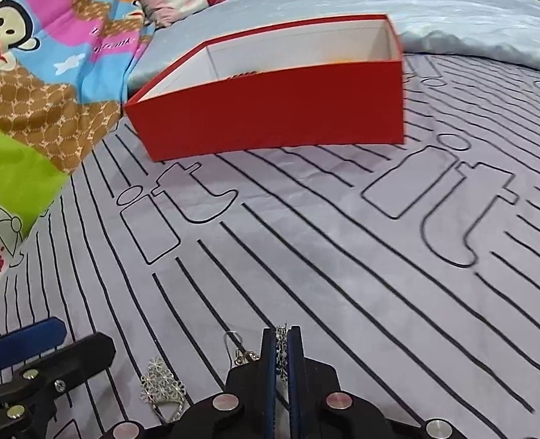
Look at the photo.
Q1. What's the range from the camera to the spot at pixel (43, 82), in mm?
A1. 413

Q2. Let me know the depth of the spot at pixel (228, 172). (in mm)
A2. 243

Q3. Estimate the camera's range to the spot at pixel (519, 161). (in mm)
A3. 179

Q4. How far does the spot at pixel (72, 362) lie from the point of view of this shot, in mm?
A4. 110

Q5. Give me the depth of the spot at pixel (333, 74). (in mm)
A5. 191

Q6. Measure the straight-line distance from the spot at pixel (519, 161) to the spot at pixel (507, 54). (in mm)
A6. 240

